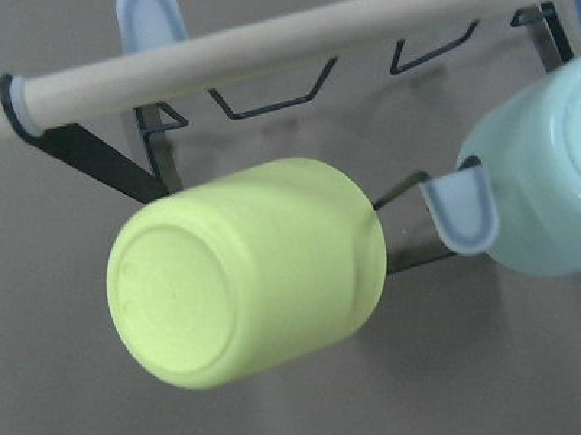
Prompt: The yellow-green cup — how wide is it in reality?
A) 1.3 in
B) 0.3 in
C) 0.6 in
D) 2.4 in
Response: D)

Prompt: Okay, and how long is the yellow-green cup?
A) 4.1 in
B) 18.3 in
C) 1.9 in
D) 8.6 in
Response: A)

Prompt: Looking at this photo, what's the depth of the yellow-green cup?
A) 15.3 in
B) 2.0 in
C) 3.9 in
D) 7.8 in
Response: D)

